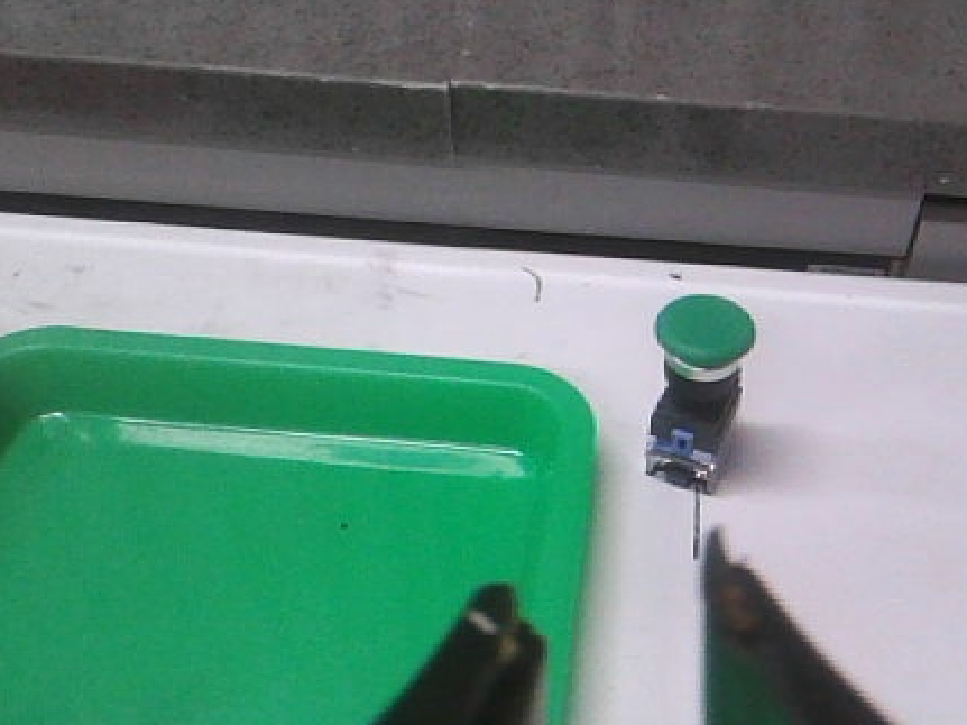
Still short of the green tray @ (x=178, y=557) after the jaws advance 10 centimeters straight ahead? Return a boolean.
True
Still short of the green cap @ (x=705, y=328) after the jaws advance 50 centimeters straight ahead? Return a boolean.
False
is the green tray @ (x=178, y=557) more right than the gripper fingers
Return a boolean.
False
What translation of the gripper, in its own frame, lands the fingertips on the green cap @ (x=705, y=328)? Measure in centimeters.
Using the gripper's own axes, the move from the fingertips to the green cap @ (x=705, y=328) is 3.5 centimeters right, 6.3 centimeters down and 29.1 centimeters forward.
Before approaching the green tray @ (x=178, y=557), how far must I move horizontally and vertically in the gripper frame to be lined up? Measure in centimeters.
The in-plane displacement from the gripper axis to the green tray @ (x=178, y=557) amounts to 16.1 centimeters left and 14.4 centimeters down.
